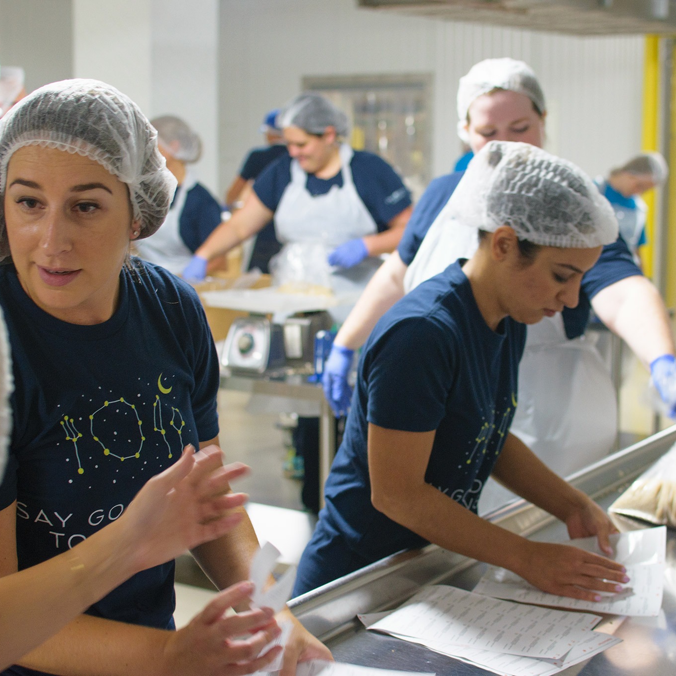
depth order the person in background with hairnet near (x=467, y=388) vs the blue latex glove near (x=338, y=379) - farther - The blue latex glove.
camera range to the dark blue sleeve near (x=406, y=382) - 6 ft.
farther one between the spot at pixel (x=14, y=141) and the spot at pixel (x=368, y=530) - The spot at pixel (x=368, y=530).
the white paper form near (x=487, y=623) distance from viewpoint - 6 ft.
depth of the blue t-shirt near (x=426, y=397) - 6 ft.
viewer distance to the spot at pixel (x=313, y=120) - 14 ft.
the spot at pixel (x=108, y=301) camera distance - 5 ft.
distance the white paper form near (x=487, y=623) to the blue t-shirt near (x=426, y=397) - 1 ft.
